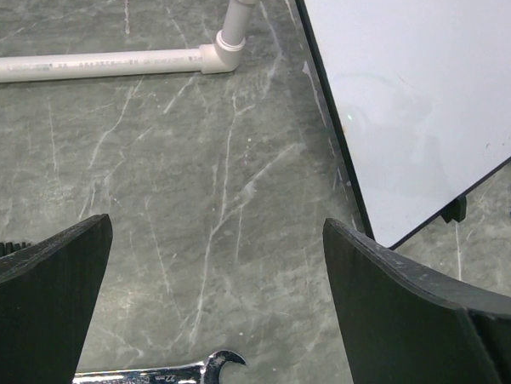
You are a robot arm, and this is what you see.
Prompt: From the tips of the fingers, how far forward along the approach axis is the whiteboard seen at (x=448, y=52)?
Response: approx. 0.265 meters

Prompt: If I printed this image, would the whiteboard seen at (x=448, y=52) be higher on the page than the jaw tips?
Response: yes

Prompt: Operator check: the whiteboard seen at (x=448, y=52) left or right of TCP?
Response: right

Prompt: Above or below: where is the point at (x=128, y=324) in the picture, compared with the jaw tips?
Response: below

